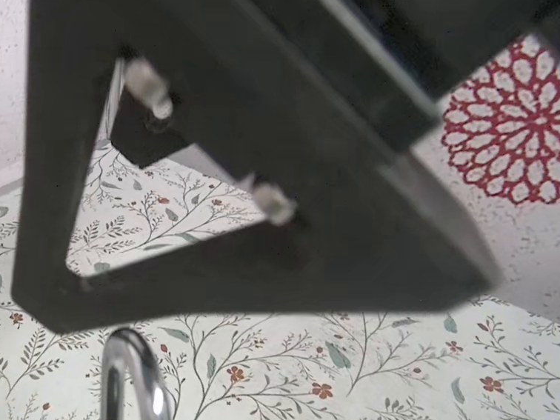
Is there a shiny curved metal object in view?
Yes, a shiny curved metal piece is at the bottom left.
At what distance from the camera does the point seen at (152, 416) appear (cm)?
8.0 cm
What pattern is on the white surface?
It has a print of branching stems, leaves and small reddish flowers.
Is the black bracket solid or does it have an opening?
It has a roughly triangular opening through it.
